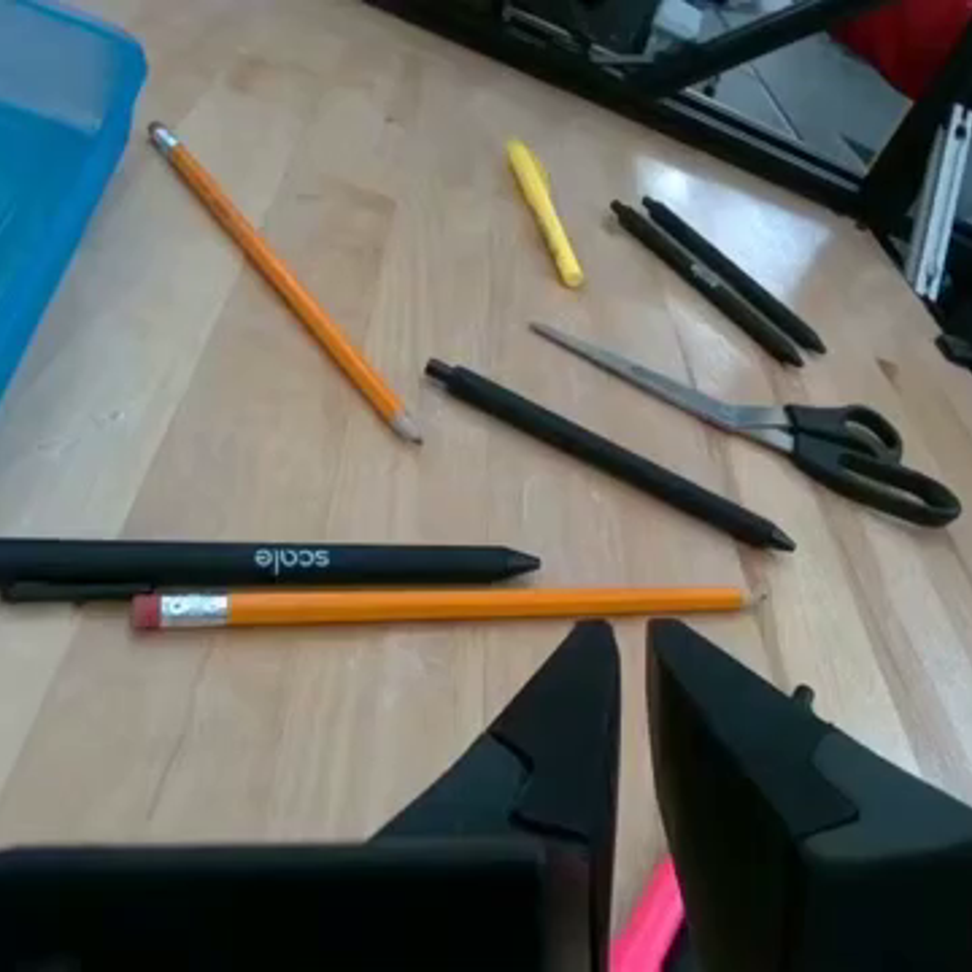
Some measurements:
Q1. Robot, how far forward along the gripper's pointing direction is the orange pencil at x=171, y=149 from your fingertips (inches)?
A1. Approx. 10 in.

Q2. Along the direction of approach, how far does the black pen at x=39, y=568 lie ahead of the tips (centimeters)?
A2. Something like 7 cm.

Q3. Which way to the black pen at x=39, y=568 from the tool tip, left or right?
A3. Looks like left.

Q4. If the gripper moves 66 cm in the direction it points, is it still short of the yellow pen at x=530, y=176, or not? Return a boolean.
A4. False

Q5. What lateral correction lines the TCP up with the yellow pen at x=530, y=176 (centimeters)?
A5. Around 2 cm to the left.

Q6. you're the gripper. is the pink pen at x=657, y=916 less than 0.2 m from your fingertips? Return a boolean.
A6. True

